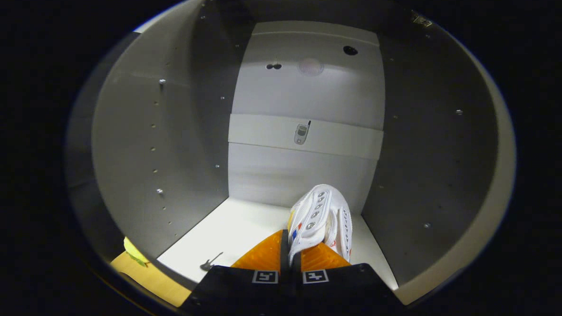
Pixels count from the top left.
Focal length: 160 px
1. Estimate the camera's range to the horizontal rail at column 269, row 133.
332 mm
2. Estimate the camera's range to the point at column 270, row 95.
315 mm
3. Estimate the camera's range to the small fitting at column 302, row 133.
320 mm
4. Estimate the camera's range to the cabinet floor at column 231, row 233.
234 mm
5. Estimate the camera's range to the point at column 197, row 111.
222 mm
